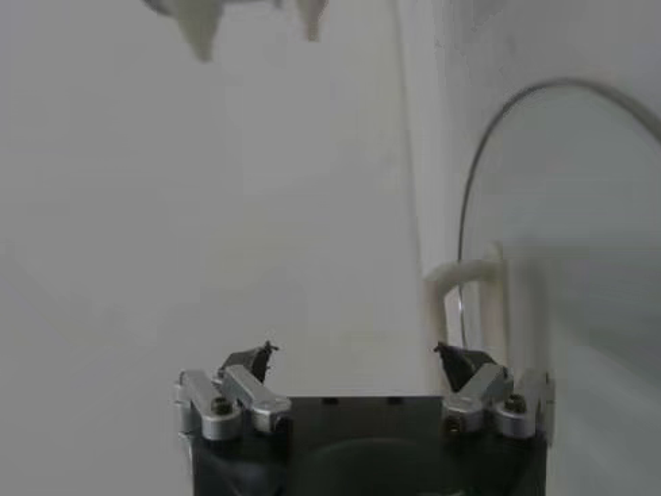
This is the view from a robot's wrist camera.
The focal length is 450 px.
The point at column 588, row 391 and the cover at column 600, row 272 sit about 2.6 in from each other.
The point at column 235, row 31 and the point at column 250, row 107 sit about 4.0 in from each other.
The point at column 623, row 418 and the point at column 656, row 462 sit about 0.9 in from each other.
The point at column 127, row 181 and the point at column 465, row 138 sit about 16.8 in from each other.
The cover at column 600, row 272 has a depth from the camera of 8.6 in.
